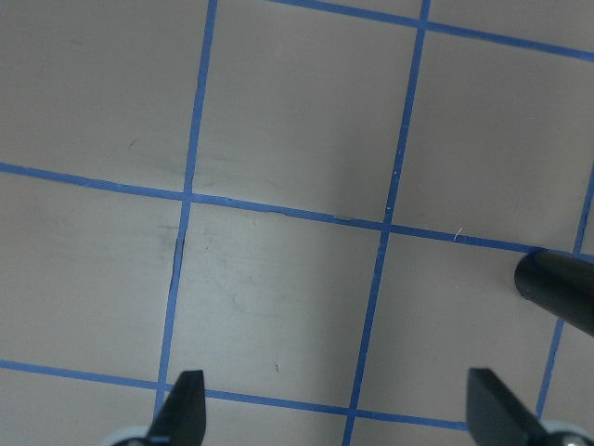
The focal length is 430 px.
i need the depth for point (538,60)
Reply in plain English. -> It's 0.503 m away.
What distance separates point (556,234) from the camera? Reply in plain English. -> Its depth is about 0.528 m.
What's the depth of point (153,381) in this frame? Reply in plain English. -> The depth is 0.529 m.
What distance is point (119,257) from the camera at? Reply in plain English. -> Maybe 0.511 m.
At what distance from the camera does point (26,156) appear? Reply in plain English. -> Looks like 0.494 m.
